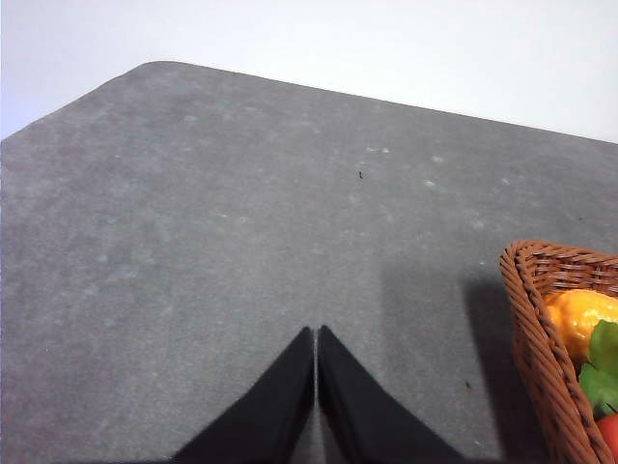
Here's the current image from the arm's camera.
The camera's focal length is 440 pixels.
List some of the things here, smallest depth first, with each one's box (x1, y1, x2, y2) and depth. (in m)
1. green leaf: [579, 363, 618, 420], 0.220 m
2. brown wicker basket: [500, 241, 618, 464], 0.290 m

